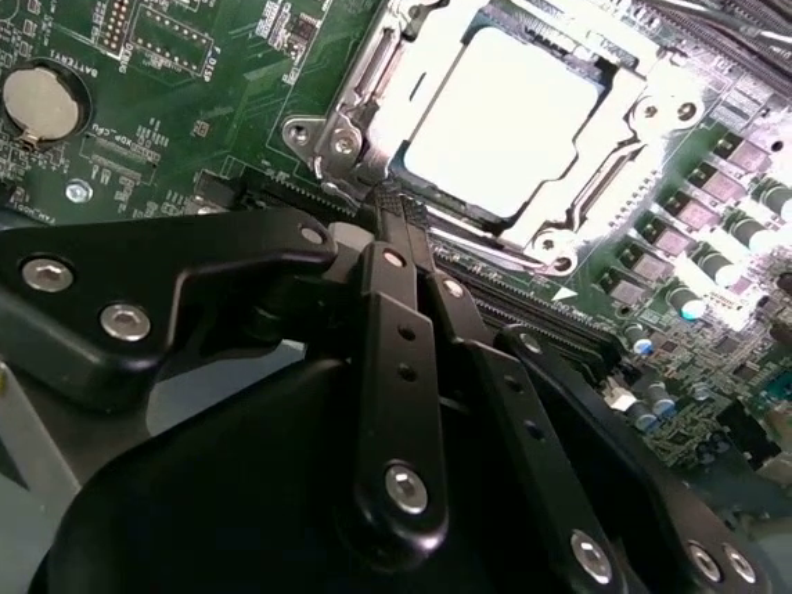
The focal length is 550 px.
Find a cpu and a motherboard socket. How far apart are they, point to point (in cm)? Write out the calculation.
Cpu: at (496, 123), depth ≈ 14.7 cm
Motherboard socket: at (364, 96), depth ≈ 14.6 cm
Gap in the image plane ≈ 3.6 cm
Depth gap = 14.7 - 14.6 = 0.1 cm
Straight-line distance = sqrt(gap in the image plane^2 + depth gap^2) = sqrt(3.6^2 + 0.1^2) = 3.6 cm
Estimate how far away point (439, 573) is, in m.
0.062
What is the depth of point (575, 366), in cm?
19.4
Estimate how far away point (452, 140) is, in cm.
15.0
